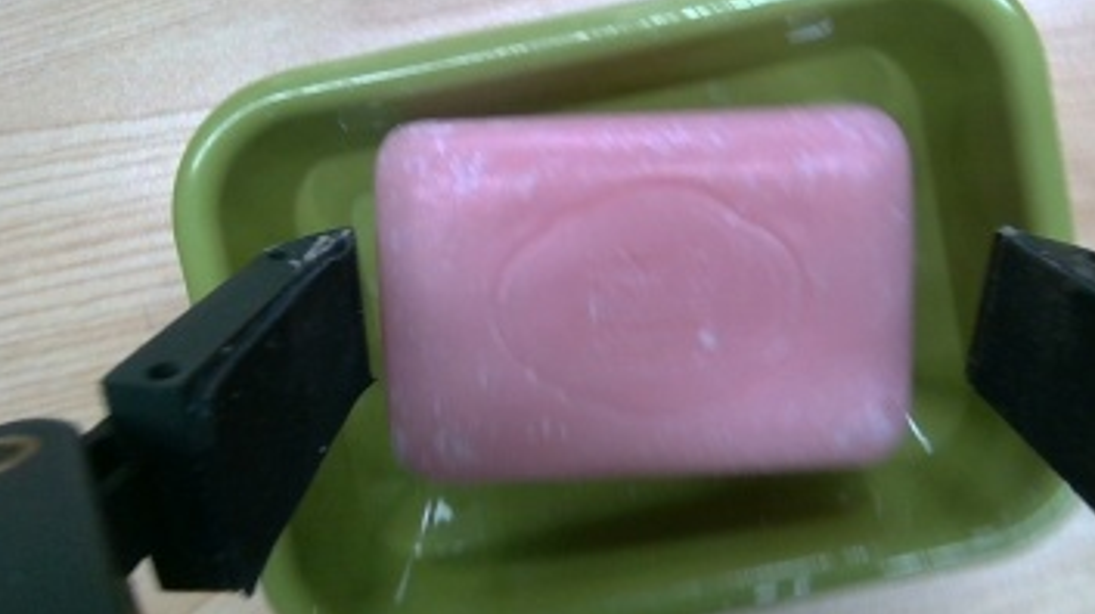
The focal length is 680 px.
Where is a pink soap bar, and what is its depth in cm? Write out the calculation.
Pixel: (646, 268)
Endpoints: (641, 116), (652, 473)
Span in pixels = √((652 − 641)² + (473 − 116)²) = 357 px
Actual span ≈ 4.3 cm
Distance from the camera = focal length × actual span ÷ span in pixels = 680 × 4.3 ÷ 357 = 8.2 cm
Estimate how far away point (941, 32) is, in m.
0.101
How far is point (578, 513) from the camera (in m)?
0.125
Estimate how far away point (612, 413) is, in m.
0.080
